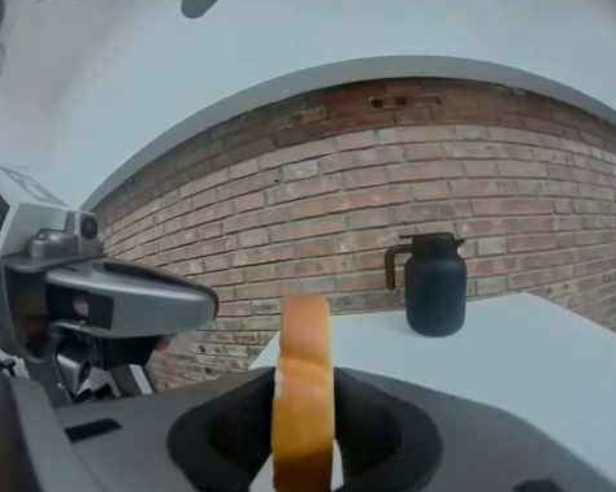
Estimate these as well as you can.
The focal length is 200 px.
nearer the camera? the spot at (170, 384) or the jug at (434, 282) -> The jug at (434, 282).
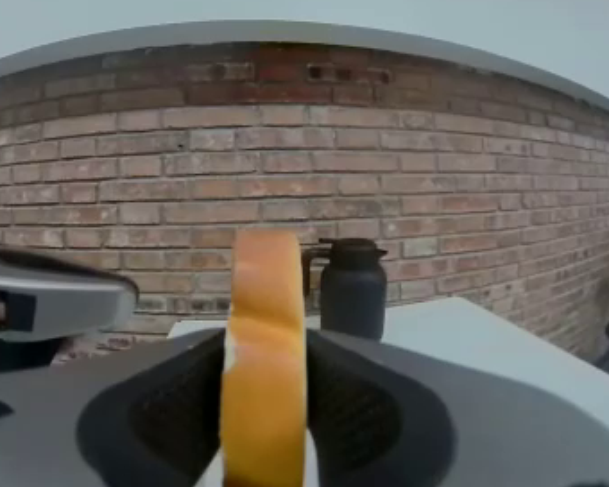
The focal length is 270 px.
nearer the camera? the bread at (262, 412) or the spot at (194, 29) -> The bread at (262, 412).
